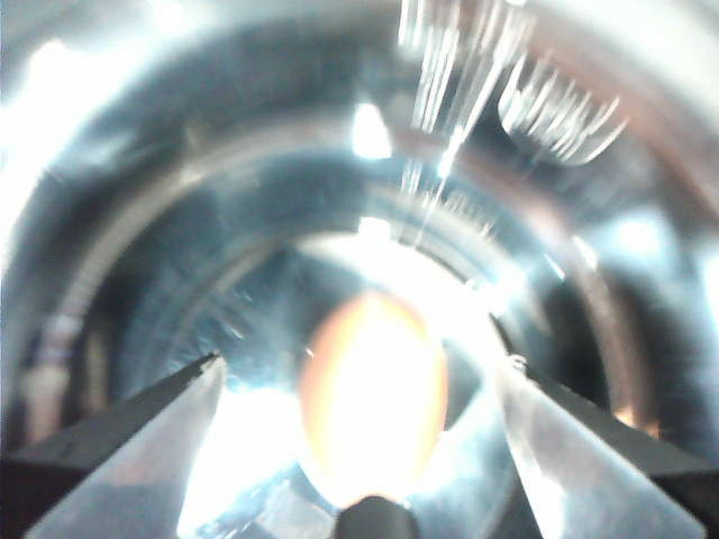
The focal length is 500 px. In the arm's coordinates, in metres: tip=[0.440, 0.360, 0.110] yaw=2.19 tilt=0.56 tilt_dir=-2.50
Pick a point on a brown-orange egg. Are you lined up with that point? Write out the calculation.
Brown-orange egg: pixel (373, 393)
Where the gripper would land: (367, 365)
Gap right in the image: about 0.002 m
Gap up in the image: about -0.010 m
Image right, in the arm's axes = (cos(yaw), sin(yaw)) = (cos(2.19), sin(2.19)) = (-0.580, 0.814)
Image up, in the arm's axes = (-sin(yaw), cos(yaw)) = (-0.814, -0.580)
Move = gap right * image right + gap up * image up = 0.002 * (-0.580, 0.814) + (-0.010) * (-0.814, -0.580) = (0.007, 0.007) m
Goal = tip + move = (0.440, 0.360) + (0.007, 0.007) = (0.447, 0.367) m
Length of the move = sqrt(0.007^2 + 0.007^2) = 0.010 m
Lined up (within 0.02 m)? 0.010 < 0.02, so yes
